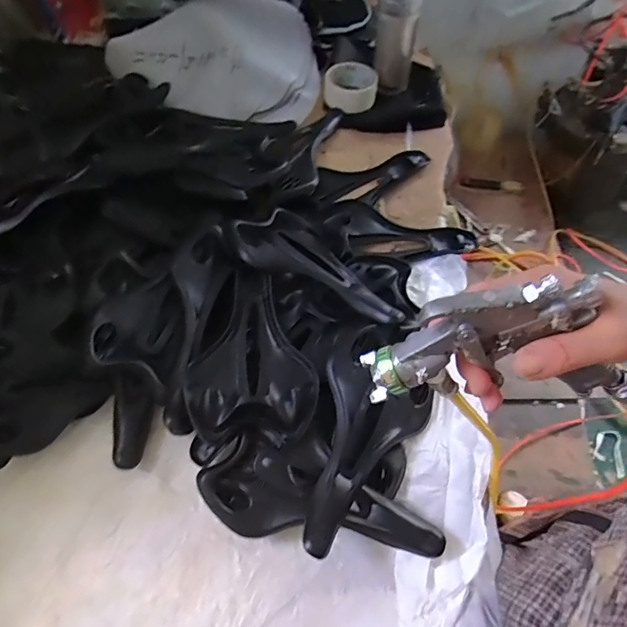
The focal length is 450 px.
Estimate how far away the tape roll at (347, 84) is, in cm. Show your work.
Edge pixels: (322, 87), (377, 87)
Real size ≈ 9.9 cm
Apparent size = 377 - 322 = 55 px
Distance = focal length · real size / apparent size = 450 · 9.9 / 55 = 81.0 cm
